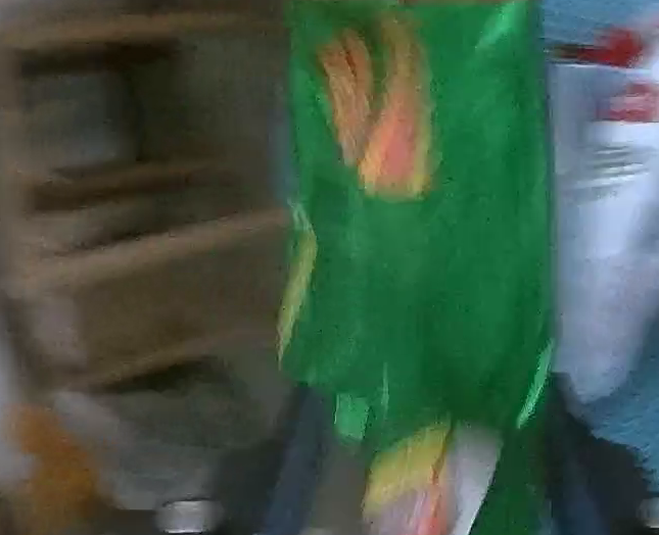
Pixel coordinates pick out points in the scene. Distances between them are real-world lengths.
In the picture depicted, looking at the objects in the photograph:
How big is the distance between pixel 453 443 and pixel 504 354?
0.019m

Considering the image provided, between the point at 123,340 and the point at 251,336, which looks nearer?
the point at 251,336

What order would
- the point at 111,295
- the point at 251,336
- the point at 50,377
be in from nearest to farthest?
the point at 50,377 < the point at 251,336 < the point at 111,295

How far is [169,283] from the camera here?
151.3 cm

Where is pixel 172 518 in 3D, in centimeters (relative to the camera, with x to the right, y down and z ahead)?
(-2.4, 3.6, 8.4)

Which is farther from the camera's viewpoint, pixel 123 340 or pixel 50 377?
pixel 123 340

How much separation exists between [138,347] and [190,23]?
48.5cm

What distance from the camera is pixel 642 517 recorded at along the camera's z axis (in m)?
0.076

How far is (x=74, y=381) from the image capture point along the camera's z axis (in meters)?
0.870

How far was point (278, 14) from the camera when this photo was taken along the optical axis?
2.605 ft

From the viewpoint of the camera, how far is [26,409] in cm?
179.0

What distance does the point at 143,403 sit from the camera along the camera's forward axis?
4.931 feet

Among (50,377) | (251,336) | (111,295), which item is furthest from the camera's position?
(111,295)

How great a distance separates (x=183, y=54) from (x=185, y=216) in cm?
37.5

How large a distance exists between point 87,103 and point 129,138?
14.7 cm

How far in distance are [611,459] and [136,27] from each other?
0.815 meters

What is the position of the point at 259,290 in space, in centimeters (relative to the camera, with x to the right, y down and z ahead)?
(-12.1, 3.9, 107.4)

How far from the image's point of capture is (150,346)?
0.955 m

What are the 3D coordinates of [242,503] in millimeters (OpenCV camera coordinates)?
(-14, 36, 90)

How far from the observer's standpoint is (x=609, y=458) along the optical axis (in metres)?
0.089

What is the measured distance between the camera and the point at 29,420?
5.813 feet
